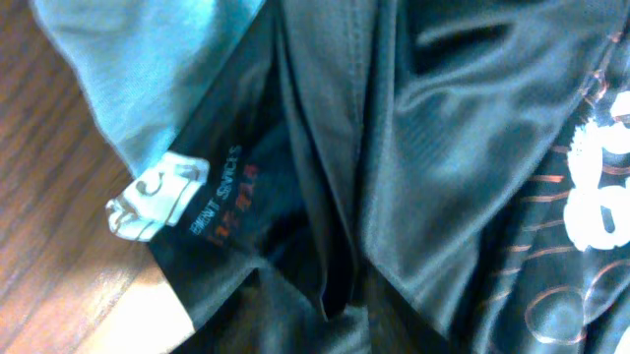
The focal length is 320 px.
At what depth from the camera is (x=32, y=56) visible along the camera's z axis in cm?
8.9

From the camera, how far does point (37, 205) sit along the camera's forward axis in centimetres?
9.4

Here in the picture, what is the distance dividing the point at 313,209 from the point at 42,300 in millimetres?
89

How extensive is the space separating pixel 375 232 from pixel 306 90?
0.152ft

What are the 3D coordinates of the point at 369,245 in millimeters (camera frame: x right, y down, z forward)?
(17, 21, 94)

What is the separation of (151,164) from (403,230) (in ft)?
0.260

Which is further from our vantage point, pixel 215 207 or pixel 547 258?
pixel 547 258

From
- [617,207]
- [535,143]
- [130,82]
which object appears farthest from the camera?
[617,207]

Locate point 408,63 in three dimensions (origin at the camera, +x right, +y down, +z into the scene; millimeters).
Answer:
(29, -34, 96)

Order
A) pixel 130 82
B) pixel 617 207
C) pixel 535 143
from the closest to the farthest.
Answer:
pixel 130 82 < pixel 535 143 < pixel 617 207

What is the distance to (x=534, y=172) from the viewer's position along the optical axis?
113 mm

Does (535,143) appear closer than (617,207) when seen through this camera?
Yes

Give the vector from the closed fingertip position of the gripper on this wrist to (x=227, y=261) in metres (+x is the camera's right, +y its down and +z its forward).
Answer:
(-0.025, -0.009, 0.000)

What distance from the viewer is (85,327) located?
103 mm

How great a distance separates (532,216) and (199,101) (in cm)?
12.4

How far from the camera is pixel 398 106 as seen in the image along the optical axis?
96 mm

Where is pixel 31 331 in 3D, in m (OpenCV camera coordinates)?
(-0.087, 0.048, 0.098)

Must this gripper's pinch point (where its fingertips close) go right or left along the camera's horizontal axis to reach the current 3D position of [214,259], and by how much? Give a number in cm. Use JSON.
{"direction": "left", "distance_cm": 2.9}

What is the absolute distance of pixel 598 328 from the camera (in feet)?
0.562

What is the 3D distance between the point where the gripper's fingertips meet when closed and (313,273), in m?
0.005

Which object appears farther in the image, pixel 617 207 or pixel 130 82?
pixel 617 207

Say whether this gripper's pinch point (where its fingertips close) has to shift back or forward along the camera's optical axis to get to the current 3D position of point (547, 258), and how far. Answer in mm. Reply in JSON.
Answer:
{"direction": "forward", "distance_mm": 26}

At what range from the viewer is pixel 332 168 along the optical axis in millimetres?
93

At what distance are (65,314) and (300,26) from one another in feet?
0.375

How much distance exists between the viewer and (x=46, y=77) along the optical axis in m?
0.090

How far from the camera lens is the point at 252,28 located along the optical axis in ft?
0.295

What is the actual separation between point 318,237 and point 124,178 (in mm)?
64
